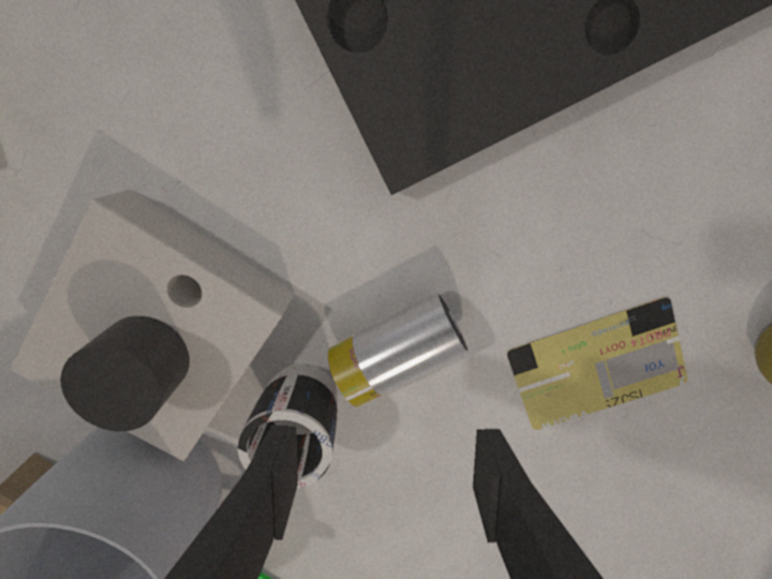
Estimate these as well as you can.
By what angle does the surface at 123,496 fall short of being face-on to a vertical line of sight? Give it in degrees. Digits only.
88

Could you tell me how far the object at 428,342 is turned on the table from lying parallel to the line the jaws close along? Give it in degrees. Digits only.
30

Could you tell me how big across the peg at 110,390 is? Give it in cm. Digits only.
4.0

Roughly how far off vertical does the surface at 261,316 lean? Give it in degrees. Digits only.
90

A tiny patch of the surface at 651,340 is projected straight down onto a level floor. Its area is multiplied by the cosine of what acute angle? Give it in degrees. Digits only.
0

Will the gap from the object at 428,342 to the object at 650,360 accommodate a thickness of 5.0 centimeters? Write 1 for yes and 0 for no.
0

